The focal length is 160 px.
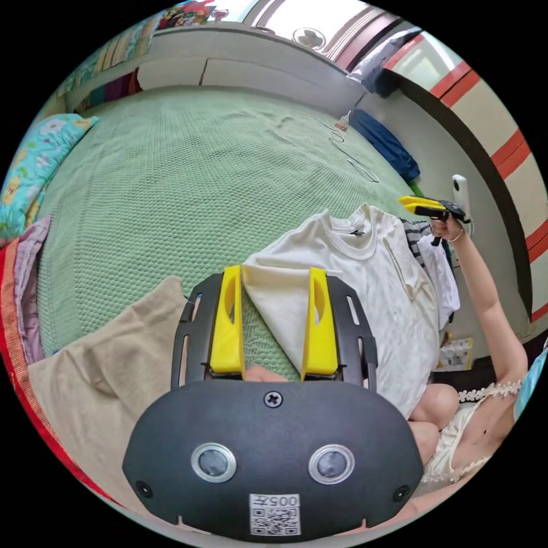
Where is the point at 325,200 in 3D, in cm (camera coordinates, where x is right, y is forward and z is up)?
(11.4, 34.4, 18.2)

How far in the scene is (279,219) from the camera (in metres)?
0.27

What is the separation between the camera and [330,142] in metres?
0.57

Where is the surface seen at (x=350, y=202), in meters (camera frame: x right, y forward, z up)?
(0.203, 0.391, 0.207)

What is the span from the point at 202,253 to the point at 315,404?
215mm

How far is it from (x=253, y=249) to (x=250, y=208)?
0.08 metres

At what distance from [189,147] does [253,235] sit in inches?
11.36

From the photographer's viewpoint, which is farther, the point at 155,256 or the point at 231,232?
the point at 231,232

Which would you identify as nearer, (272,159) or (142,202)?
(142,202)

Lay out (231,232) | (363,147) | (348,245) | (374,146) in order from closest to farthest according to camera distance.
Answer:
(231,232)
(348,245)
(363,147)
(374,146)

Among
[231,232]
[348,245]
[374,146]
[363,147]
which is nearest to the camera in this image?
[231,232]

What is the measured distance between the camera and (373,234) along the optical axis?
0.35 metres

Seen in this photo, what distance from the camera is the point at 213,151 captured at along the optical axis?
0.923 feet

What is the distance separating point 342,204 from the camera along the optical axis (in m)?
0.37

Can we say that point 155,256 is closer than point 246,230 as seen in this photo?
Yes

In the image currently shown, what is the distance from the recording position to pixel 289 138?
435mm

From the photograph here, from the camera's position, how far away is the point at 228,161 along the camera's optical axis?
0.28m

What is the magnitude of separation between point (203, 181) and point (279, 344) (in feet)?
0.98

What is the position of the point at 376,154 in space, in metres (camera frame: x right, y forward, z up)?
(0.770, 0.878, 0.948)

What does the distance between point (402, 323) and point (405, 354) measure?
80mm

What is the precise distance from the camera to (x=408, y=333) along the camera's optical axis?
32.6 centimetres

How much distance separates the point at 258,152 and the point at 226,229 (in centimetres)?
25.8

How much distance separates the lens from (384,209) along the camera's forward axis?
1.554 feet
